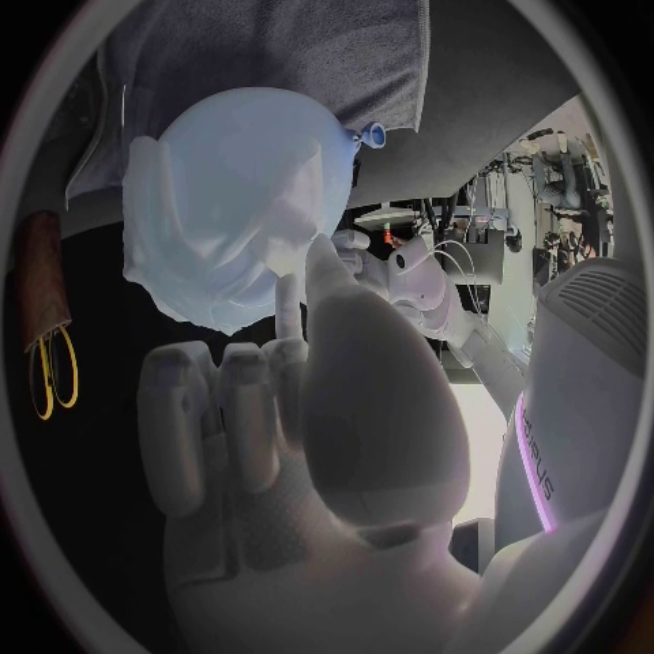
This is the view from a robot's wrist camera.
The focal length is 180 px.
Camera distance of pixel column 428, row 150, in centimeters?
Estimated at 21.8 cm.
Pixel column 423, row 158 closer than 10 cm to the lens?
no
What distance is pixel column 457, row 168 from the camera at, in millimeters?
I'd say 255 mm.
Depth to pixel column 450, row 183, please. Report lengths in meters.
Approximately 0.338 m.
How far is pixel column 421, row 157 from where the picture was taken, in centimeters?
Roughly 24.3 cm.
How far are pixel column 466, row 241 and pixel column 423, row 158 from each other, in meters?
About 1.039 m.
